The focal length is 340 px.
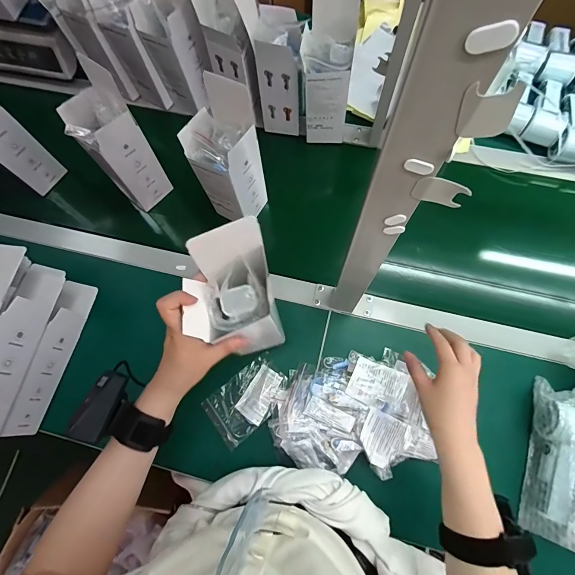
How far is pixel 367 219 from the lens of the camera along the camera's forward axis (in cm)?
27.8

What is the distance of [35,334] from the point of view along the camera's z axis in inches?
19.51

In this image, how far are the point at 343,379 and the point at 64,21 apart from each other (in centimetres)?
79.2

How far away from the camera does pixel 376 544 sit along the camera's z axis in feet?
1.26

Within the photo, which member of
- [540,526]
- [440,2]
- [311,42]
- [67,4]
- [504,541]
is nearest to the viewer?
[440,2]

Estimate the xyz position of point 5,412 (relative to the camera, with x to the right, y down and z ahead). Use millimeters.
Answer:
(-388, 172, 462)

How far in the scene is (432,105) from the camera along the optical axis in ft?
0.55

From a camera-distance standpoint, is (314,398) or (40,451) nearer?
(314,398)

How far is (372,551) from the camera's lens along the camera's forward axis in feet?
1.27

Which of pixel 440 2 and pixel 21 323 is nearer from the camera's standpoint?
pixel 440 2

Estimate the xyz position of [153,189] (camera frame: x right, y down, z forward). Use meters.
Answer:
(-0.248, -0.180, 0.618)

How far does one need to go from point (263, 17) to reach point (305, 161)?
0.875ft

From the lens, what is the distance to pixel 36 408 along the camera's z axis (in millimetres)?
516

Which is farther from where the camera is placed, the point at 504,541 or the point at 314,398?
the point at 314,398

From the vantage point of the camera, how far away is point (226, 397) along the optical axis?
1.747 feet

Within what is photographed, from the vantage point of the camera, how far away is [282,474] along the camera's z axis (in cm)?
43.1

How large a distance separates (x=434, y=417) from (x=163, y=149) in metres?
0.78

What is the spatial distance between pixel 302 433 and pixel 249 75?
58.6cm

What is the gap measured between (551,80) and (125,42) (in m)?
0.81

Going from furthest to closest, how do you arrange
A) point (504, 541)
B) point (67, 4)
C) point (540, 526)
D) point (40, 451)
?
1. point (40, 451)
2. point (67, 4)
3. point (540, 526)
4. point (504, 541)

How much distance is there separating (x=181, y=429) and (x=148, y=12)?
2.229 feet

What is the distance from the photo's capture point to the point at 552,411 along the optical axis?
463 millimetres

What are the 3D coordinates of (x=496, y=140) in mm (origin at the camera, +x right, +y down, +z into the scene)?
(398, -280, 638)
